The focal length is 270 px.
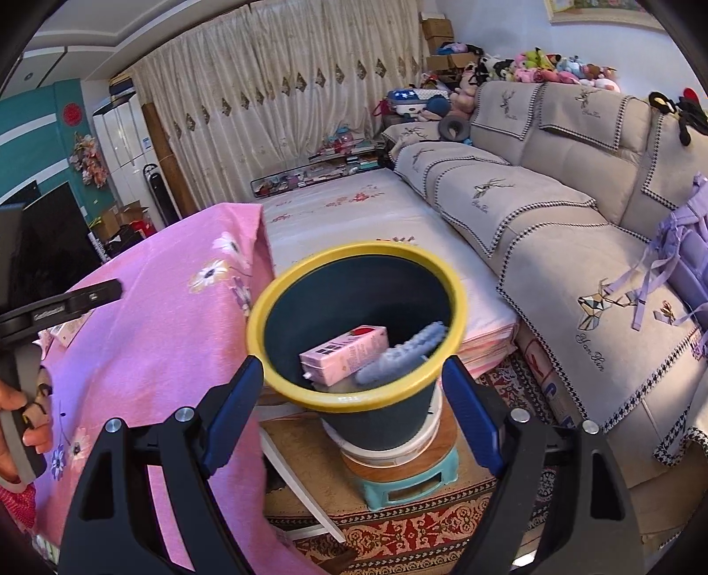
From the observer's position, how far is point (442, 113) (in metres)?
1.722

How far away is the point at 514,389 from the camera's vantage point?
777mm

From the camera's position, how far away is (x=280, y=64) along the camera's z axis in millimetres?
1881

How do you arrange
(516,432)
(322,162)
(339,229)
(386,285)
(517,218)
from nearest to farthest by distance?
(516,432)
(386,285)
(517,218)
(339,229)
(322,162)

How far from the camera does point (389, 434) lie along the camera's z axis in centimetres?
33.0

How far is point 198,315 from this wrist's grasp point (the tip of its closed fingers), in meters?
0.193

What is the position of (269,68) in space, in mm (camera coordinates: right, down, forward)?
(-801, -2143, 1893)

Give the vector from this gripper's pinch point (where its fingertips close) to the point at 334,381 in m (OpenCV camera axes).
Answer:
(-0.023, 0.079, 0.200)

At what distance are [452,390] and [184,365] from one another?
209 millimetres

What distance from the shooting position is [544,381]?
2.171 feet

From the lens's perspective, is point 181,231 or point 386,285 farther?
point 181,231

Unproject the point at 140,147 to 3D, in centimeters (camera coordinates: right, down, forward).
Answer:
(-199.0, -134.2, 171.7)

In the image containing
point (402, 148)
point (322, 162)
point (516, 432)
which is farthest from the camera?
point (322, 162)

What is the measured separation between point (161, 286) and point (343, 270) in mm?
259

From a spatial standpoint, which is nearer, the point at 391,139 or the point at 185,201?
the point at 391,139

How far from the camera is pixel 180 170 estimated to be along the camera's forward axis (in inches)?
89.80

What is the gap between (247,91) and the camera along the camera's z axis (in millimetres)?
2017

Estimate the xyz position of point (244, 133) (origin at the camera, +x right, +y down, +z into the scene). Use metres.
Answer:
(-1.096, -1.594, 2.290)

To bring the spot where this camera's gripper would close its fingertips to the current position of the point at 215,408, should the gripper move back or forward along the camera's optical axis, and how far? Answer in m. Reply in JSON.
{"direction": "back", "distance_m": 0.056}

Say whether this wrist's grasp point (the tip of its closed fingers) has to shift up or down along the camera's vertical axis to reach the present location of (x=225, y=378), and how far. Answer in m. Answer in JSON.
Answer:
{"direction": "down", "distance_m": 0.031}

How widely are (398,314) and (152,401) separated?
32.2 centimetres

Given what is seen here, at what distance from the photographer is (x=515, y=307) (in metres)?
0.739

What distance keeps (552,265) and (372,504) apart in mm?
771

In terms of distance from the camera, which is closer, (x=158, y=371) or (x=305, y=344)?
(x=158, y=371)

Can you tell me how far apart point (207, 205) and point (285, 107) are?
52.69 inches

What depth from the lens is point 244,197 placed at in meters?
2.664

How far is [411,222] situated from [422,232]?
5.43 inches
